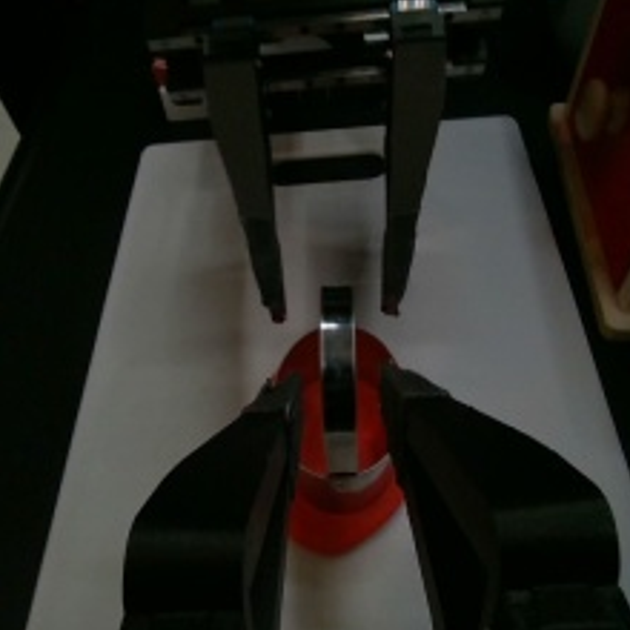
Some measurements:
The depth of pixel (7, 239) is 0.305 m.
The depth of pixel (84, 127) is 0.359 m.
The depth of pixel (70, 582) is 0.199 m.
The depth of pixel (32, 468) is 0.226 m.
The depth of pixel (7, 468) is 0.227 m.
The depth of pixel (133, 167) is 0.332 m.
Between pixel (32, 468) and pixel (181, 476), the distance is 0.189 m.
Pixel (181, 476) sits 0.084 m from the camera.
